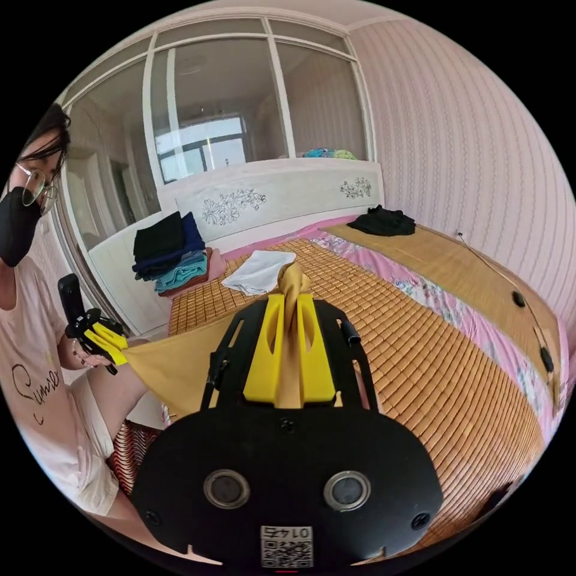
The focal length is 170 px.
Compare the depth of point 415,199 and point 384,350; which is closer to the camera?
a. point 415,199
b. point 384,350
b
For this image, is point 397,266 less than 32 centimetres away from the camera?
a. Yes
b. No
b
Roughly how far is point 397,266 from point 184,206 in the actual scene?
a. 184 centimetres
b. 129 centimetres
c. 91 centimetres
b
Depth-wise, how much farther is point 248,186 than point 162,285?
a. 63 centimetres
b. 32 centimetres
b
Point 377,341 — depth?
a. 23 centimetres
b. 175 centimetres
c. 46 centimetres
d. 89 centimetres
c
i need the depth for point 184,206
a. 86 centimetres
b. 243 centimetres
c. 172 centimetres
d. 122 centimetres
a
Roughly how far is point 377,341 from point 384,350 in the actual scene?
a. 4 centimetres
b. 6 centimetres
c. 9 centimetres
a
